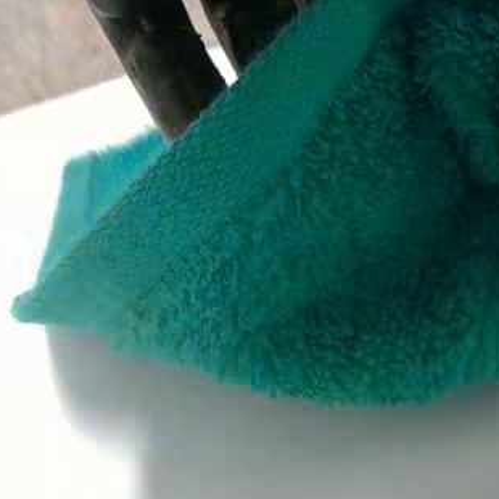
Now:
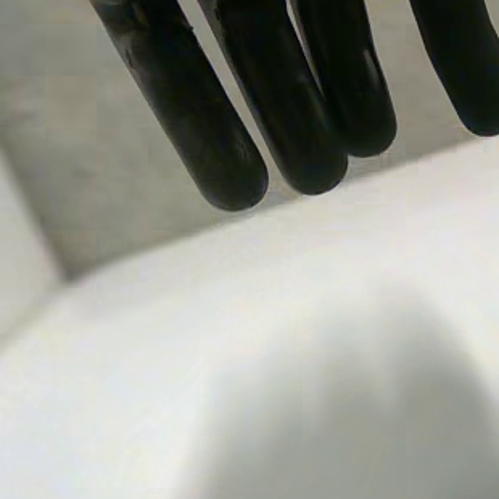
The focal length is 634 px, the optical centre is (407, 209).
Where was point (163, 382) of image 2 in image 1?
out of view
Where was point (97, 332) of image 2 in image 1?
out of view
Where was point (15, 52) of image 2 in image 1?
out of view
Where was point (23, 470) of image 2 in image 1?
out of view
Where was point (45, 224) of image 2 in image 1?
out of view
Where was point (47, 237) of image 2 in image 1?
out of view
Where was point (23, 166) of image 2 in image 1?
out of view
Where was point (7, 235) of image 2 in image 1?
out of view
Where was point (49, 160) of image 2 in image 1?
out of view
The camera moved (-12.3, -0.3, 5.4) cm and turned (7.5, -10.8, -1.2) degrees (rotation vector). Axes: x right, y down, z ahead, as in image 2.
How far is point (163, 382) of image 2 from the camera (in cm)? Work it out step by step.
Same point in image 1: out of view, so can't triangulate
Estimated depth ≈ 27.3 cm
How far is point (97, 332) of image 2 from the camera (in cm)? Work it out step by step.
Same point in image 1: out of view, so can't triangulate
Estimated depth ≈ 36.2 cm
